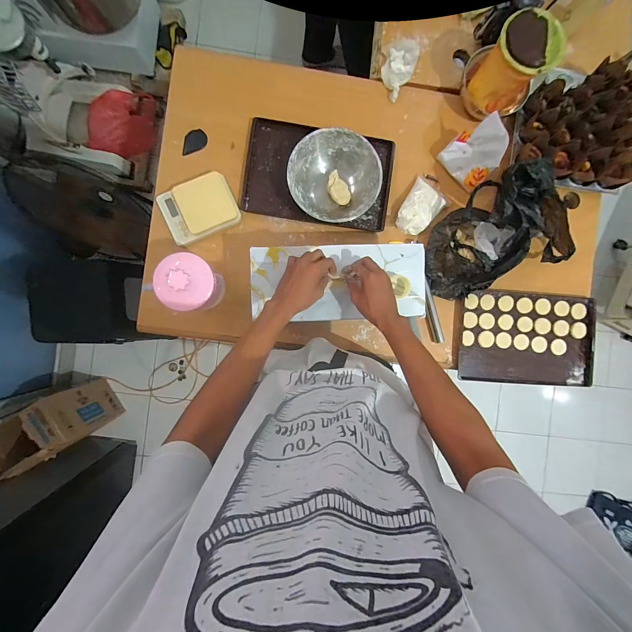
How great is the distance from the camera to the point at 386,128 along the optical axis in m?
0.766

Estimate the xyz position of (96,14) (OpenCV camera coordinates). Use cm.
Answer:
(-87.2, -120.1, 114.4)

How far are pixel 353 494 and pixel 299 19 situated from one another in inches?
72.57

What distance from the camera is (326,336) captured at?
0.768 meters

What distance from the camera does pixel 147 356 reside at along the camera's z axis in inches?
56.80

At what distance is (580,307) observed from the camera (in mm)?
771

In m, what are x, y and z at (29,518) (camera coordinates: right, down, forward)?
(-0.896, 0.633, 0.900)

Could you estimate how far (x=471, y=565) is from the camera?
0.659 feet

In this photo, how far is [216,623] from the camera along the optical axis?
159mm

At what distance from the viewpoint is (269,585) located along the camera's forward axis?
6.90 inches

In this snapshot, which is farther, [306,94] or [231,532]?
[306,94]

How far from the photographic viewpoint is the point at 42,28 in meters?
1.123

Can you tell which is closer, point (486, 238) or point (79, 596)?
point (79, 596)

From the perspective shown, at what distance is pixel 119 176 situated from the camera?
4.331ft

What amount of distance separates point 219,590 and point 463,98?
998 mm

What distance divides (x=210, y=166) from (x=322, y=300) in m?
0.476

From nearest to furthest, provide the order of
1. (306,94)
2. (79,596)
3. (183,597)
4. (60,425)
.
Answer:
(183,597)
(79,596)
(306,94)
(60,425)

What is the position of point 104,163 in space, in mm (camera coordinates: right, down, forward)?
(-941, -677, 1279)

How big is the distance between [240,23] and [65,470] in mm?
2307

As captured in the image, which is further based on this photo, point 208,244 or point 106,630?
point 208,244

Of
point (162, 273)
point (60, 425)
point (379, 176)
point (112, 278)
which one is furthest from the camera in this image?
point (112, 278)

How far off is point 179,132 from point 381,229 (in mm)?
569

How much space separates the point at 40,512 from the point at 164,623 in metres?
1.190
